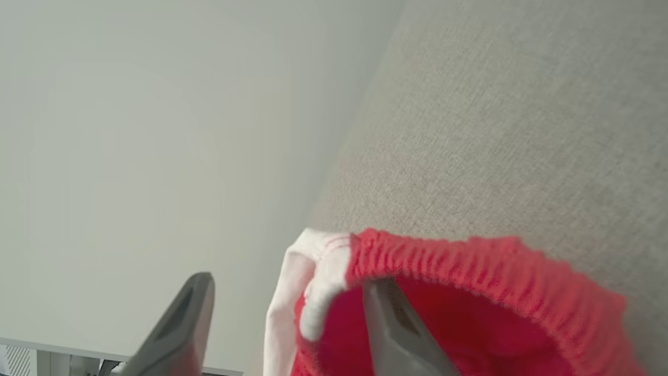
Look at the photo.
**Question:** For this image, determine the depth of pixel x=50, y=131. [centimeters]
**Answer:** The depth is 55.2 cm.

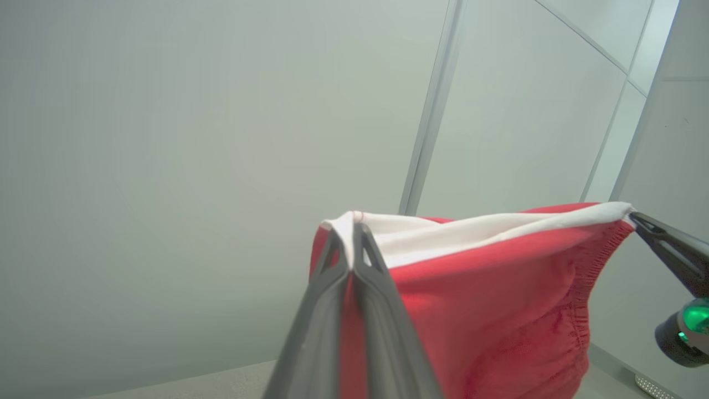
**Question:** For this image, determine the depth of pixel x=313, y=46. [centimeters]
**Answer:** The depth is 41.9 cm.

